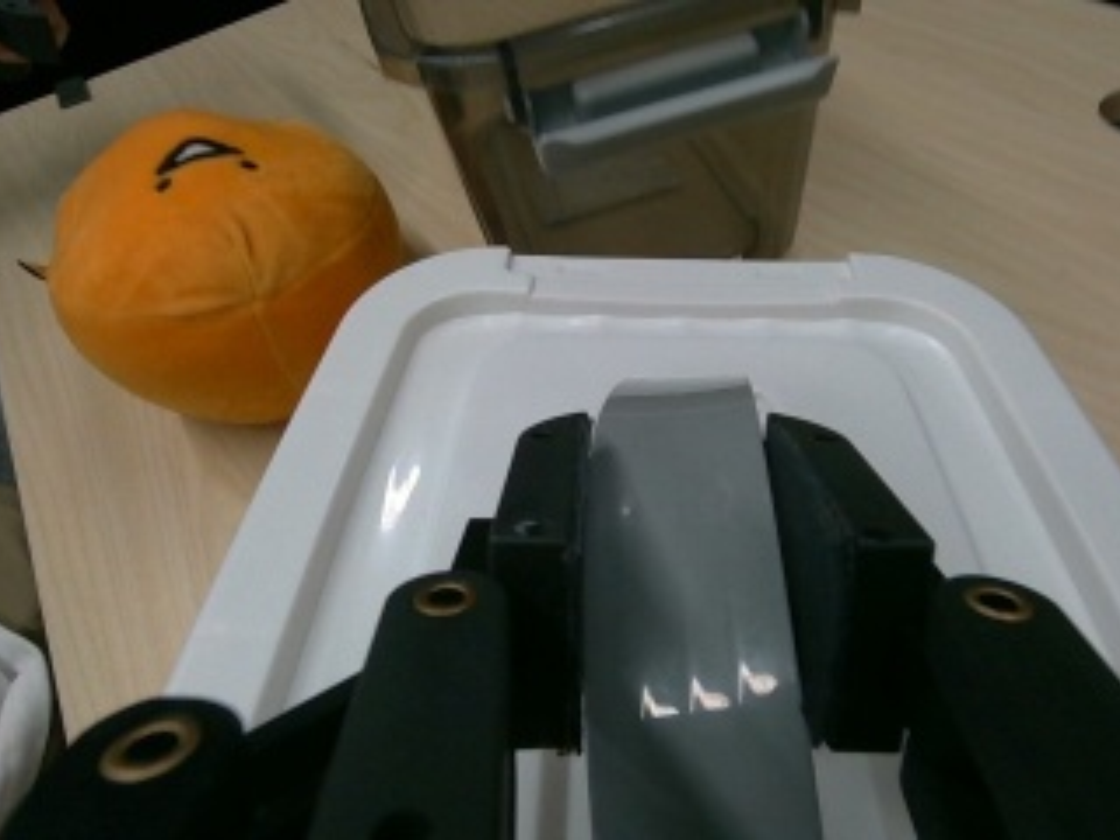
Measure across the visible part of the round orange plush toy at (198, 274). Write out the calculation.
True size ~ 11.2 cm
Endpoints: (119, 384), (304, 128)
Size in the image = sqrt((304 - 119)**2 + (384 - 128)**2) = 316 px
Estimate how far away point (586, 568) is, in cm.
8.4
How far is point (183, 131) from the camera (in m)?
0.26
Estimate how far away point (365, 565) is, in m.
0.12
